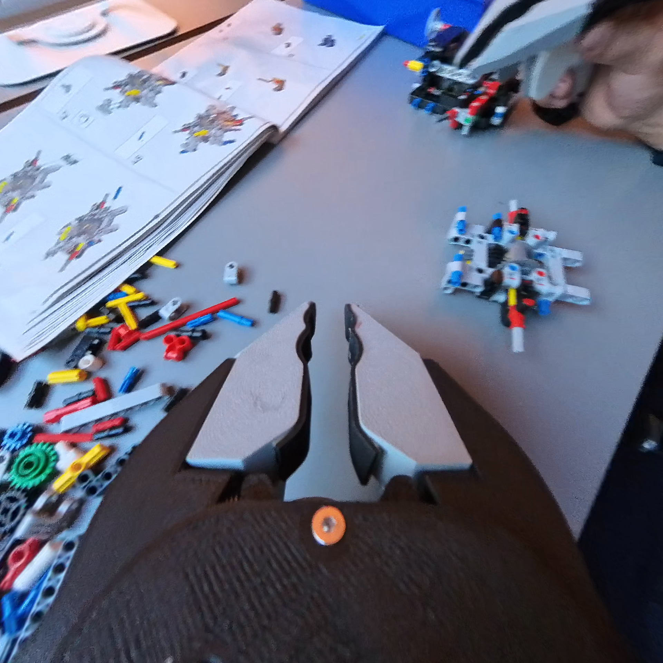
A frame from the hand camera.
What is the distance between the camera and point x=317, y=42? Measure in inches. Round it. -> 14 inches
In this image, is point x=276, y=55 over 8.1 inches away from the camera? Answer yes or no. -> yes
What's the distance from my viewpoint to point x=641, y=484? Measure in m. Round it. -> 0.18 metres
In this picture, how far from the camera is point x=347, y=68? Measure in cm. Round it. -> 32 centimetres
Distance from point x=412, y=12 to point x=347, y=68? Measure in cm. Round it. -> 11 centimetres
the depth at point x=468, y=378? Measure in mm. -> 170 millimetres
